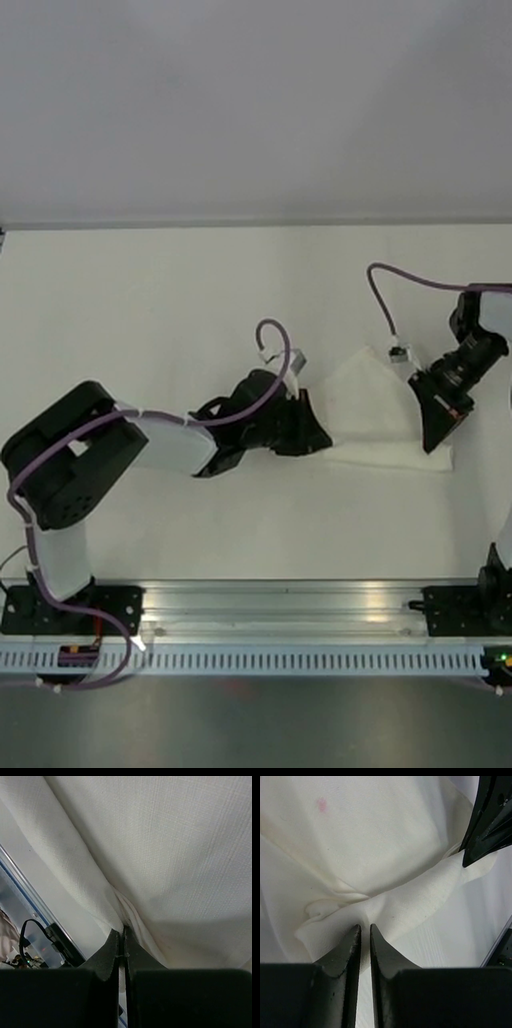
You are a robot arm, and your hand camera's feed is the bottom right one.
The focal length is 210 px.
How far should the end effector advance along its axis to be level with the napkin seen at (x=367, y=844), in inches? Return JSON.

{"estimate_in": 2.5}

